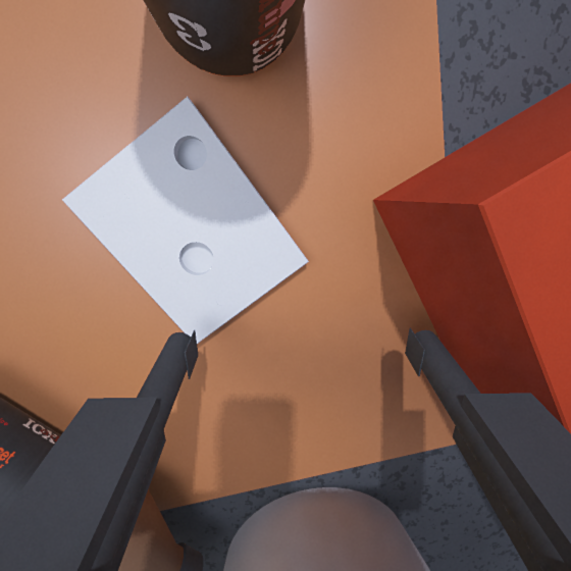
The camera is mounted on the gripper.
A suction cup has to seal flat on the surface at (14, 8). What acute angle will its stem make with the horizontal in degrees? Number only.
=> 90
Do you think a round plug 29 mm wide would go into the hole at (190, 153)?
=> No.
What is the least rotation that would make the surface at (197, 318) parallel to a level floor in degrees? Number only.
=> 0
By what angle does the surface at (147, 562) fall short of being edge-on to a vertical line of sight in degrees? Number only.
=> 35
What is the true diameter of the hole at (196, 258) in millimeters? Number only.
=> 17
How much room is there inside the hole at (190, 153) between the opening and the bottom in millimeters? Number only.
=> 8
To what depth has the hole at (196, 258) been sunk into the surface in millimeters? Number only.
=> 6
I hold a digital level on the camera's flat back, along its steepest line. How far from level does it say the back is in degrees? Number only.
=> 16
